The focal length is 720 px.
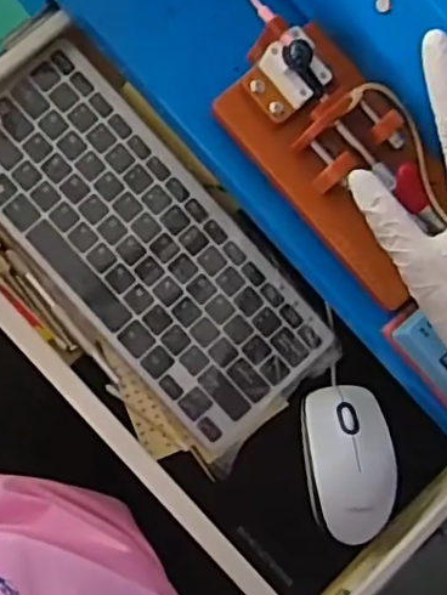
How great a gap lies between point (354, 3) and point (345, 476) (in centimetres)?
29.1

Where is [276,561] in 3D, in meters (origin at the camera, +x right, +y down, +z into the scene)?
(0.036, 0.183, 0.493)

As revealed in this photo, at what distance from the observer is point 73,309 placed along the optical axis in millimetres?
488

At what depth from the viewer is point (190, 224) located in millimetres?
500

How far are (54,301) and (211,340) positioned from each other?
0.111m

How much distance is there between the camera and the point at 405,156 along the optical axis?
1.474 ft

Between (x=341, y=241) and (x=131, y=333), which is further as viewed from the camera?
(x=131, y=333)

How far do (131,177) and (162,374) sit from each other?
13.6cm

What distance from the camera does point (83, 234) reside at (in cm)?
49.1

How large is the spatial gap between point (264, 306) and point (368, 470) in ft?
0.426

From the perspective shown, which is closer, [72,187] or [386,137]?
[386,137]

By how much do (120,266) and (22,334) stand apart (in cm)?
8.4

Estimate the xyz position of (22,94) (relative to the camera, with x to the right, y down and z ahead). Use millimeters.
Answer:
(-138, -138, 495)

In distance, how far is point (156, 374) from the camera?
1.609ft

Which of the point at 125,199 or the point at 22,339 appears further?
the point at 125,199

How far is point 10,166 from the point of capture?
19.30 inches

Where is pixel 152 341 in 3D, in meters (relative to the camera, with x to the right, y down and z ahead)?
(-0.049, 0.031, 0.491)

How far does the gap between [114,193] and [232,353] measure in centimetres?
13.6

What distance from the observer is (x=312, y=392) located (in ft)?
1.642

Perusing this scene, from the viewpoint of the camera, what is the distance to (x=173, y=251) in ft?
1.630

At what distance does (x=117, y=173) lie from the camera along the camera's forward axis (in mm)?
498
